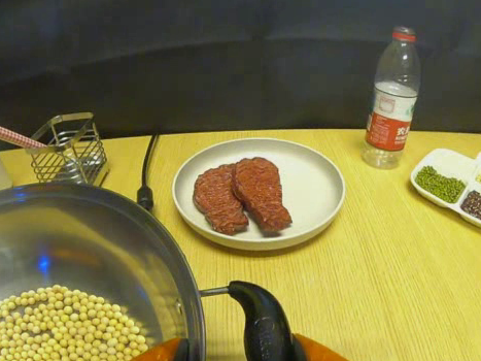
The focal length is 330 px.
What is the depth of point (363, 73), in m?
0.470
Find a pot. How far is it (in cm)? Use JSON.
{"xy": [56, 232], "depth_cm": 22.9}
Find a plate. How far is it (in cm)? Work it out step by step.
Pixel: (307, 170)
Opposite edges: (173, 194), (344, 194)
Size in the image = 344 − 173 = 171 px
Real size ≈ 20.5 cm
Distance from the camera = focal length × real size / size in the image = 330 × 20.5 / 171 = 39.6 cm
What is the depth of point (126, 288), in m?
0.215
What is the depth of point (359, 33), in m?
0.423
